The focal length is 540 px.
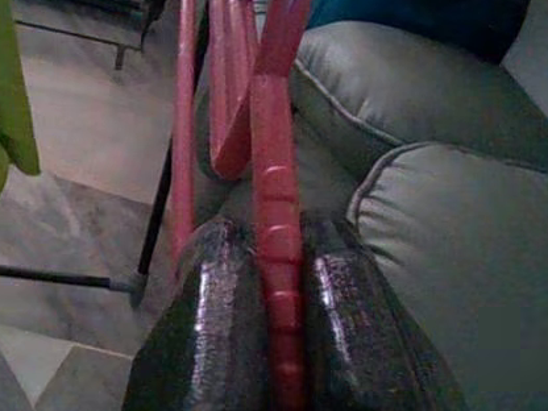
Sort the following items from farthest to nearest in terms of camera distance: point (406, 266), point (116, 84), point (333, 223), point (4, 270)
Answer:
1. point (116, 84)
2. point (4, 270)
3. point (406, 266)
4. point (333, 223)

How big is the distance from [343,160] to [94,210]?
0.582m

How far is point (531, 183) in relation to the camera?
41.7 centimetres

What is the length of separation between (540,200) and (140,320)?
0.621 meters

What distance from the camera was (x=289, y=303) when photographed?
0.252 ft

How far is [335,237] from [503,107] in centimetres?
47.7

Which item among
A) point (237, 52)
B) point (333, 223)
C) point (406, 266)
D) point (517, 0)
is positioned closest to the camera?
point (333, 223)

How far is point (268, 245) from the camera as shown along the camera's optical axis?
0.081 metres

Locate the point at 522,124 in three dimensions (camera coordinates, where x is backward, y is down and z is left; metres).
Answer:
(-0.496, -0.072, -0.221)

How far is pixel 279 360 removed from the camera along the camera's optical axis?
73mm

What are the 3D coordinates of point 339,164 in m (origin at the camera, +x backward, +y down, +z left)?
(-0.483, -0.036, -0.057)

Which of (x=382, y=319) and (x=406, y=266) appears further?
(x=406, y=266)

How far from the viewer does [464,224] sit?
37.1cm

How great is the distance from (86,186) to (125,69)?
0.356 m

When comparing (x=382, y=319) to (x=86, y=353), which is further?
(x=86, y=353)

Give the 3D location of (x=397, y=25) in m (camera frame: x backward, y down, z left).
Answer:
(-0.582, -0.192, -0.131)

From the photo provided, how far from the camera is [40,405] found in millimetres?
703

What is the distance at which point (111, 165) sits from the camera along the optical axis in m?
0.993

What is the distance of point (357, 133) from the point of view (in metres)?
0.458

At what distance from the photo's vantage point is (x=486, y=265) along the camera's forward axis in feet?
1.178

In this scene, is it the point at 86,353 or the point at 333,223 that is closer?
the point at 333,223

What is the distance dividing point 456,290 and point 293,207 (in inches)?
11.43

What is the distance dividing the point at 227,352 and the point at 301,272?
0.073ft
